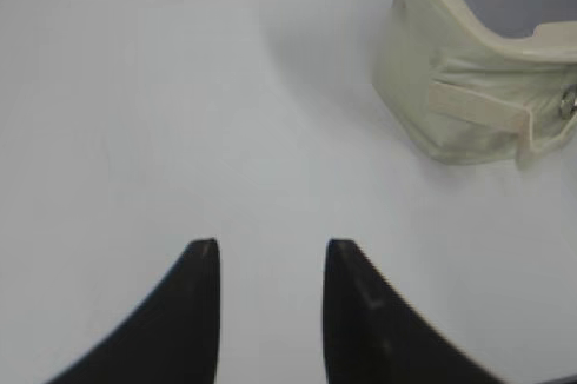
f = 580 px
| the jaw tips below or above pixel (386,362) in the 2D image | Above. |
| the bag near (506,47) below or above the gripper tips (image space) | Above. |
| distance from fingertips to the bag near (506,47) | 32.7 centimeters. |
